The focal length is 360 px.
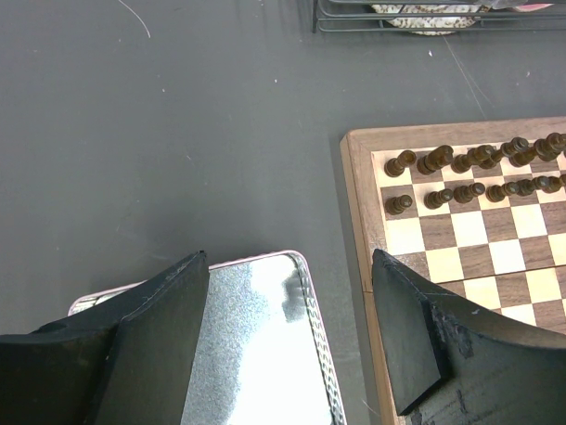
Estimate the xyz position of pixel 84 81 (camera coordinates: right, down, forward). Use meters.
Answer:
(-0.178, -0.118, 0.325)

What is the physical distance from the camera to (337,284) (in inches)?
12.60

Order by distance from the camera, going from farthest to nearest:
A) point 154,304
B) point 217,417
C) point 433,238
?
point 433,238, point 217,417, point 154,304

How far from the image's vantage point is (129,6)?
34.4cm

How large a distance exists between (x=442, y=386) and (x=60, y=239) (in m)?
0.310

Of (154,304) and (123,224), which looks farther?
(123,224)

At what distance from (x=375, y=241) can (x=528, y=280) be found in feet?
0.477

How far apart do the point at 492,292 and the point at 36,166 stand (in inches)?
15.99

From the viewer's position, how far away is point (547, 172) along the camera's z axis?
0.340 meters

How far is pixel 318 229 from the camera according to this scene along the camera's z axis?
327mm

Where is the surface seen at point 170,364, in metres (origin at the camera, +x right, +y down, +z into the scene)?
(-0.033, 0.044, 0.104)

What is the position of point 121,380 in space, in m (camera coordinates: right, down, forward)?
(-0.034, 0.035, 0.075)

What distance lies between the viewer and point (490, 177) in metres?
0.330

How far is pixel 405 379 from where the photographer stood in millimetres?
103

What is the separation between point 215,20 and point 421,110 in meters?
0.222

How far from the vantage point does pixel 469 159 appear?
12.13 inches

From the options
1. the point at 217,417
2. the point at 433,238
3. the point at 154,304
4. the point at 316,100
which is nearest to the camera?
the point at 154,304

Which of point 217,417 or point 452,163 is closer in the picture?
point 217,417

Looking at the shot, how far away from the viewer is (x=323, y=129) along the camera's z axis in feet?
1.132

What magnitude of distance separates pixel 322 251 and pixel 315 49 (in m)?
0.201

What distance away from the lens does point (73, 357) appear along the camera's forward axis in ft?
0.193

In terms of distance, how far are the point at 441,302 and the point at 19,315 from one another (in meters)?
0.320

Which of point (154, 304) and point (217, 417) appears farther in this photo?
point (217, 417)
